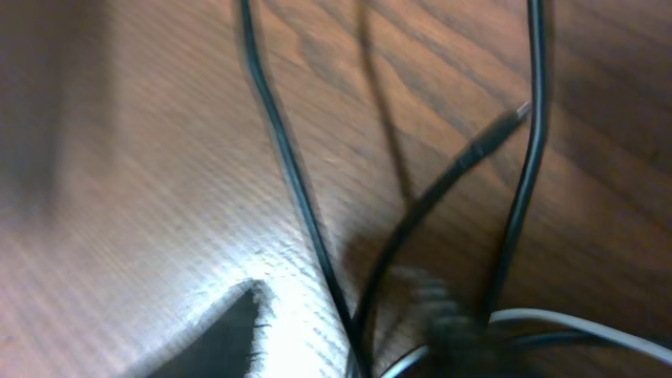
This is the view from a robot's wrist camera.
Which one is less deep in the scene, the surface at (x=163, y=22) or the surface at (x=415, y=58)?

the surface at (x=415, y=58)

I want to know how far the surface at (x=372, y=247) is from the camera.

13 centimetres

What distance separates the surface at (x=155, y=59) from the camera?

17 centimetres

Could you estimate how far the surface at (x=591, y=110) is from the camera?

12 centimetres

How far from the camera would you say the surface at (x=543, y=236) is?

12 centimetres

